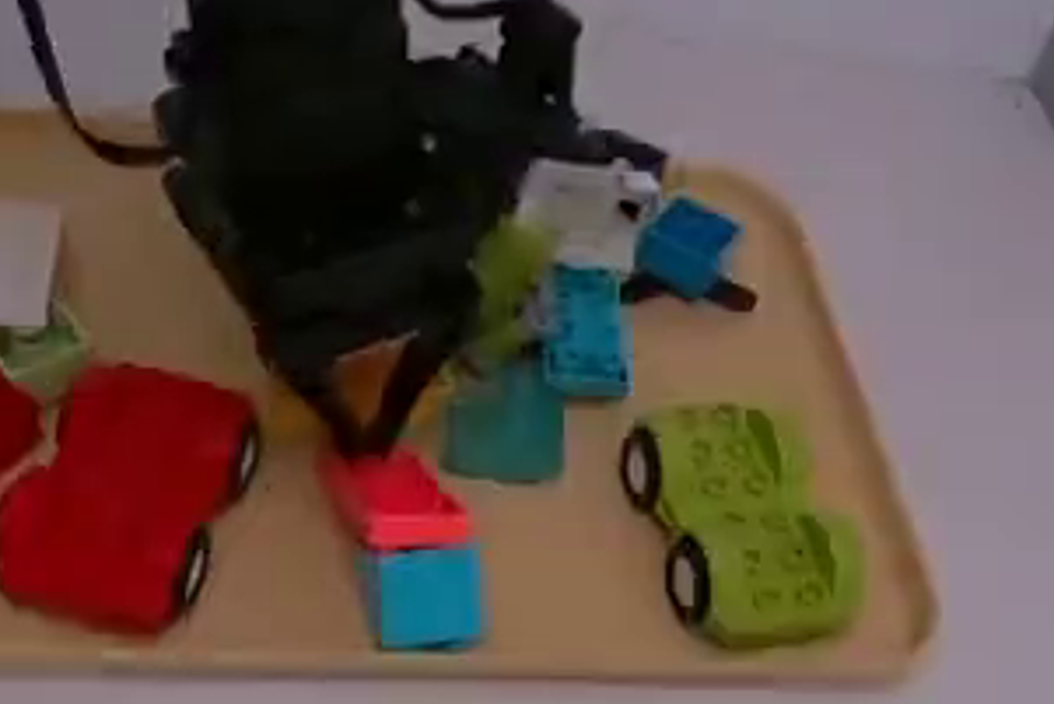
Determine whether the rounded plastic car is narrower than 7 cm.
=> yes
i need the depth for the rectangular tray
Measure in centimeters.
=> 45.2
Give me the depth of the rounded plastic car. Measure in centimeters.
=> 42.0
